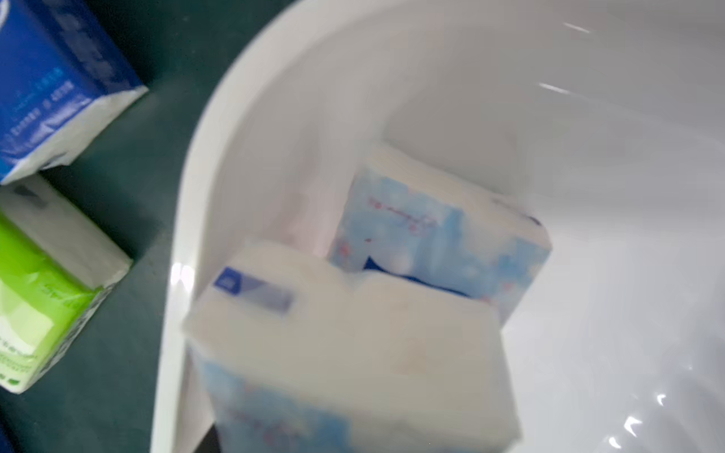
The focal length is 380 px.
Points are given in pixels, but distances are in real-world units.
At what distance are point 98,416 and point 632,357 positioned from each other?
0.25 m

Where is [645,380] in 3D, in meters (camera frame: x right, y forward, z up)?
(0.093, 0.141, -0.047)

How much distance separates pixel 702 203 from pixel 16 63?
7.78 inches

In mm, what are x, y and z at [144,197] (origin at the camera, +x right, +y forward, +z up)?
(-90, 147, 11)

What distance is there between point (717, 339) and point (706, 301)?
0.42 inches

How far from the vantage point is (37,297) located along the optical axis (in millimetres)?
131

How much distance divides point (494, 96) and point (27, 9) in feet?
0.43

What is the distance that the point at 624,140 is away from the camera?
111mm

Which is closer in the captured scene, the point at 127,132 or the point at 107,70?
the point at 107,70

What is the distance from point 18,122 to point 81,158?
0.04 metres

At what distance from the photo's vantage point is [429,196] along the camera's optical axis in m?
0.09

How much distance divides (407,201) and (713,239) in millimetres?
94

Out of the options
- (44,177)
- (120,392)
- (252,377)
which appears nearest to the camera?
(252,377)

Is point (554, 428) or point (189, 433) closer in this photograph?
point (189, 433)

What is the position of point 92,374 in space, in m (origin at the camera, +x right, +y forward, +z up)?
(-0.142, 0.189, -0.072)

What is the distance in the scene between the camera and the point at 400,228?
0.09 meters

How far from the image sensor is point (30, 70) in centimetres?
9.7

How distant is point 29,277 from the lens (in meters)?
0.13

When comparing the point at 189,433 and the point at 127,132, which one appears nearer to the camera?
the point at 189,433

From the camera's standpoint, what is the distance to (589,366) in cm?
14.3

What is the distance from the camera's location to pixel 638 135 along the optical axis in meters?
0.11

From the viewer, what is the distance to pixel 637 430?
5.76 inches

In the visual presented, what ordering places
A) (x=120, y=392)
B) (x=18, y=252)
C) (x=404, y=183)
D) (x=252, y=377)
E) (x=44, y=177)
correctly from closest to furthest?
(x=252, y=377), (x=404, y=183), (x=18, y=252), (x=44, y=177), (x=120, y=392)
